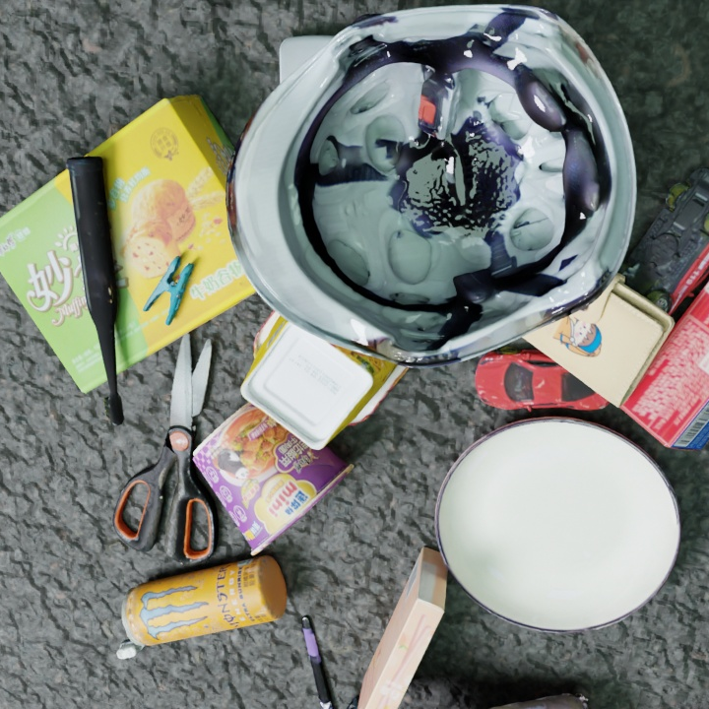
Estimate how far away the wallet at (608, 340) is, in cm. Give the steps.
Endpoints: (526, 333), (621, 404)
Actual span ≈ 8.7 cm
Apparent span = √((621 − 526)² + (404 − 333)²) = 119 px
Focal length ≈ 900 px
Depth = focal length × actual span / apparent span = 900 × 8.7 / 119 = 65.8 cm
